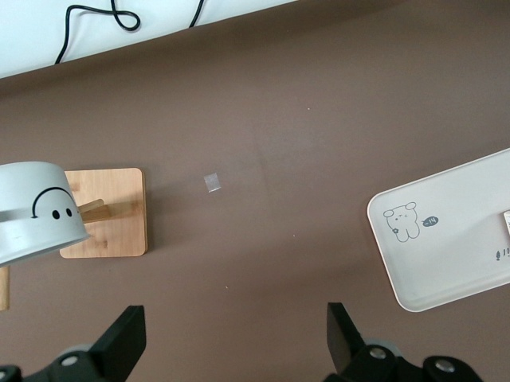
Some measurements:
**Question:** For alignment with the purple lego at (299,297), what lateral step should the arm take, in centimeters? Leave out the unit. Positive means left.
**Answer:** Not visible

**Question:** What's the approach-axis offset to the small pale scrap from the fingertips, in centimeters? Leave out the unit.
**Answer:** 40.3

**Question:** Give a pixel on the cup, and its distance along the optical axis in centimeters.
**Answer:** (35,210), 28.5 centimetres

